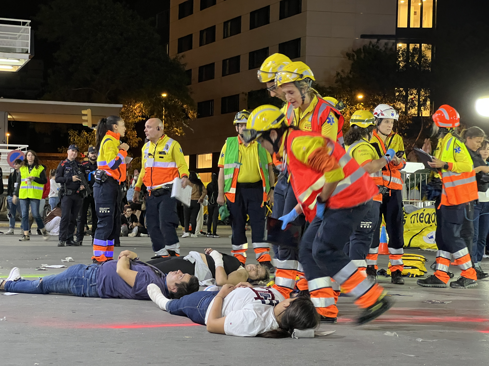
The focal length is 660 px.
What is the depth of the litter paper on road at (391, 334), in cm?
477.0
